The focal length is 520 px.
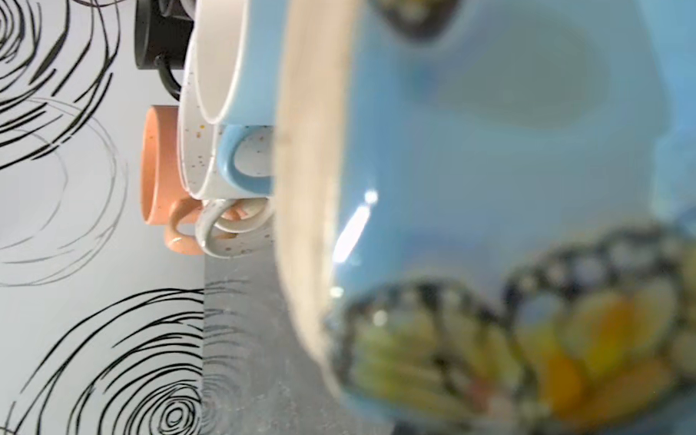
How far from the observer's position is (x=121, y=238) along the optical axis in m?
0.75

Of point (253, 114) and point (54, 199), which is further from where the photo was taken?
point (54, 199)

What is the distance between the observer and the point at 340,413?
1.208 ft

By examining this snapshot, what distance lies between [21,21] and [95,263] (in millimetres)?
286

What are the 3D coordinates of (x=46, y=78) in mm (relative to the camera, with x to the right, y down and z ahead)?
(-352, -166, 706)

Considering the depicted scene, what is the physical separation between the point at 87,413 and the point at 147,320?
106 millimetres

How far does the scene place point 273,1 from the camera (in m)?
0.18

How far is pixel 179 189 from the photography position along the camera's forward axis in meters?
0.42

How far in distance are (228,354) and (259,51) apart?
18.59 inches

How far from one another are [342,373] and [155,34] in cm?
39.0

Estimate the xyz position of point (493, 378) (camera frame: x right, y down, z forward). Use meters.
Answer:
(0.022, 0.022, 0.079)

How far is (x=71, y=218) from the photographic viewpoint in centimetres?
72.5

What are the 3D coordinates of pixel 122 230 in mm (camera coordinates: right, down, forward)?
(-270, 5, 746)

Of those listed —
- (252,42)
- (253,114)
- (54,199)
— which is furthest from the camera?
(54,199)

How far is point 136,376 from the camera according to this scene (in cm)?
75.9

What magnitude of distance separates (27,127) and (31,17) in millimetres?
125

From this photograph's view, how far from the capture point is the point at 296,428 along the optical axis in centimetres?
44.0

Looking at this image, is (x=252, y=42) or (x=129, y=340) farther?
(x=129, y=340)

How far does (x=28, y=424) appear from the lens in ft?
2.36

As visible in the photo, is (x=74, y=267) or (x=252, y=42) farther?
(x=74, y=267)

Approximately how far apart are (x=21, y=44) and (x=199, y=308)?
1.215 ft

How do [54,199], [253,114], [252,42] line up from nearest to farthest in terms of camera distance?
[252,42], [253,114], [54,199]

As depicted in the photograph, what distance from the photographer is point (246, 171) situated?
10.06 inches
